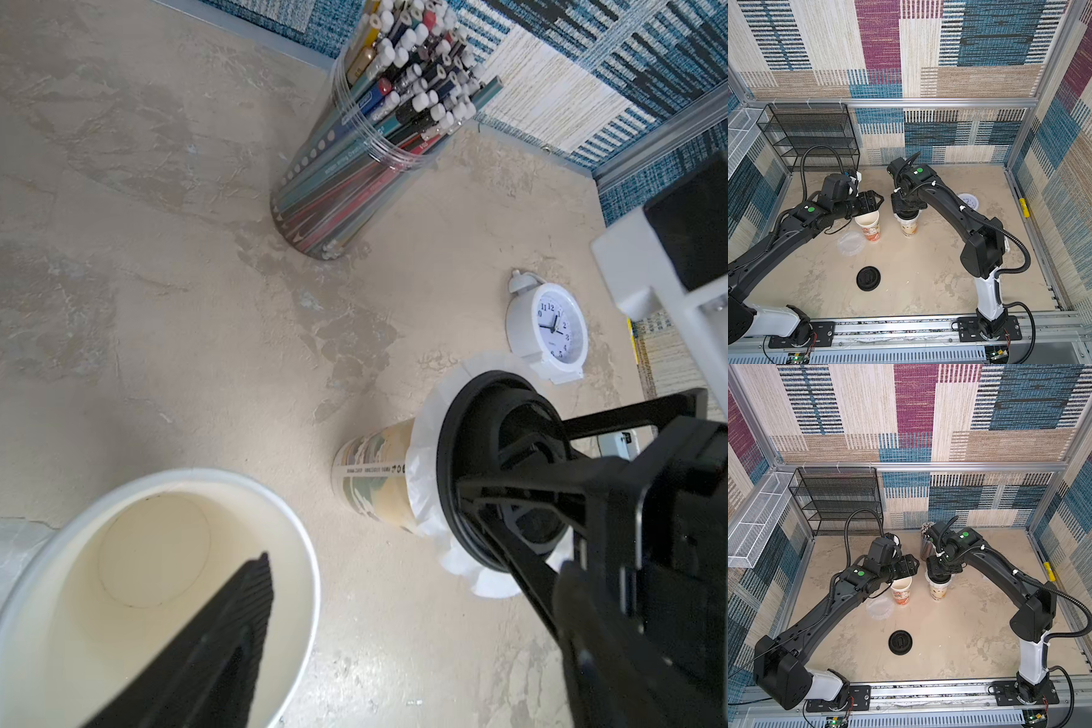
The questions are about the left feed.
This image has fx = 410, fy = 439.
the white clock near (x=552, y=331) horizontal offset from tool tip: Right 6.7 inches.
the white clock near (x=552, y=331) forward distance from tips along the gripper's pointing direction: 15.6 inches.
fingertips to the leak-proof paper near (x=422, y=480): 4.1 inches.
